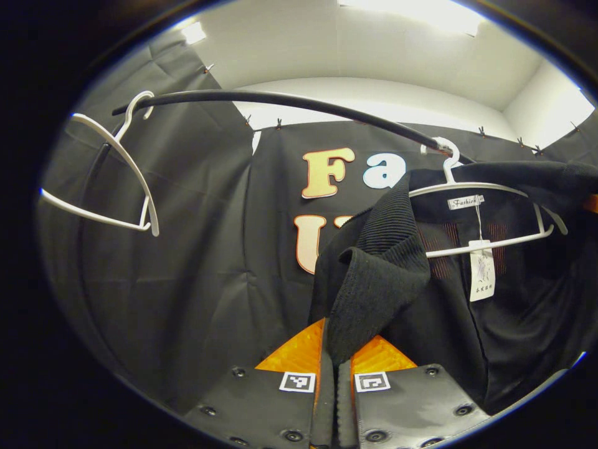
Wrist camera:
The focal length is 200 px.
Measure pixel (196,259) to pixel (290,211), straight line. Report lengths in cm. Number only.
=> 54.9
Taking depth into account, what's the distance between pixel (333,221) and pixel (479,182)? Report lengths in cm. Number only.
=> 76.4
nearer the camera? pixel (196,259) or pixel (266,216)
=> pixel (196,259)
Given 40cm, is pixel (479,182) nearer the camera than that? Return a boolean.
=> true
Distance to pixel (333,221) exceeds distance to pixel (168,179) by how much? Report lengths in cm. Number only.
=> 29.6
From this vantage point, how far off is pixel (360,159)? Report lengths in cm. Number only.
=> 98.2
